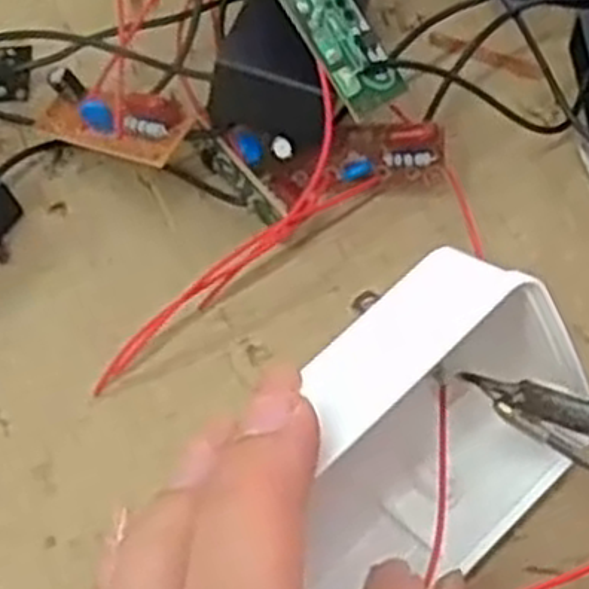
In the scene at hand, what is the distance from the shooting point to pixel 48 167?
0.272m

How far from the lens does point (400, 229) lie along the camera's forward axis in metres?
0.259

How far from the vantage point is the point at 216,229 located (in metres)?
0.263

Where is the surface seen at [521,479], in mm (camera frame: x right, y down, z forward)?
(49, 40, 226)

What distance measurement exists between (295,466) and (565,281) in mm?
111

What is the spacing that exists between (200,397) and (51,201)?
0.211 ft

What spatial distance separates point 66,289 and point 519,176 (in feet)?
0.379

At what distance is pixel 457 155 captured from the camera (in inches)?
10.51

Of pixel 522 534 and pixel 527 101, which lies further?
pixel 527 101

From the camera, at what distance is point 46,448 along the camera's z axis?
24.5cm

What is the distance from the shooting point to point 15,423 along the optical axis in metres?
0.248

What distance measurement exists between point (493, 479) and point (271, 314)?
0.065 meters

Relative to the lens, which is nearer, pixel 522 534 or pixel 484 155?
pixel 522 534

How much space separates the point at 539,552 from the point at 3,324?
13.5cm

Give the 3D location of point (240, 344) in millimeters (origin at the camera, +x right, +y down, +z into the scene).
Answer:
(-13, 12, 251)

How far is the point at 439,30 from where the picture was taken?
278 mm

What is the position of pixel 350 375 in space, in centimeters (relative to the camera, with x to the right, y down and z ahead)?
(1.0, 1.5, 19.3)

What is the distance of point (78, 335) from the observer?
25.4 cm

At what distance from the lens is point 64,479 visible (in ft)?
0.798

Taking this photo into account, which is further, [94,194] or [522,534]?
[94,194]

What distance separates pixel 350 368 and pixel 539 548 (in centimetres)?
7.0
